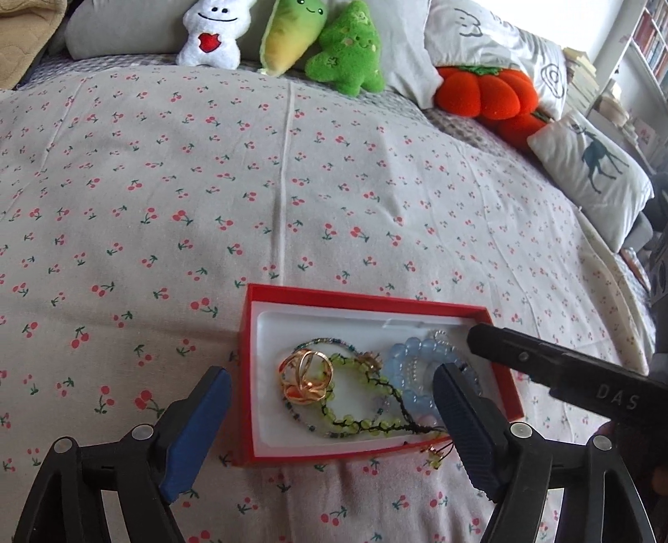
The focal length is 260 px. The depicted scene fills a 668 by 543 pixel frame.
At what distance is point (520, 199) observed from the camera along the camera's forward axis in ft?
1.507

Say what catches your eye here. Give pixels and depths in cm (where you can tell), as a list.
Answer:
- red box (371, 299): 18.9 cm
- cherry-print bedsheet (208, 188): 26.0 cm
- green beaded bracelet (355, 407)
- pale blue bead bracelet (411, 359)

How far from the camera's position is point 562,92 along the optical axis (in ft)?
2.434

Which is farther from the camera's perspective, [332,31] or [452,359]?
[332,31]

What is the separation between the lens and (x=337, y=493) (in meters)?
0.156

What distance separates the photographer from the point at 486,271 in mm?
332

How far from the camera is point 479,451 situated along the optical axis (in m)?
0.069

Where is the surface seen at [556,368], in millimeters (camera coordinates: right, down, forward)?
(101, 40, 109)

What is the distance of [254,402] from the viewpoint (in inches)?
5.50

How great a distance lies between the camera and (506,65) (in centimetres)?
64.3

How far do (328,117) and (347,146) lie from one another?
5.5 centimetres

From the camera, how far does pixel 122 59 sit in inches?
15.69

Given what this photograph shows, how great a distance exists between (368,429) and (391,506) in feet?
0.234

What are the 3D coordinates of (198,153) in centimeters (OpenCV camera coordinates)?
(-14.3, -13.4, 28.2)

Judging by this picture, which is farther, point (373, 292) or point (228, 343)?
point (373, 292)

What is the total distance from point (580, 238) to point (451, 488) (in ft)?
1.864

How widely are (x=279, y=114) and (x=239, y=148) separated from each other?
78mm

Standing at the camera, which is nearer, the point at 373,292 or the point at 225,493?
the point at 225,493
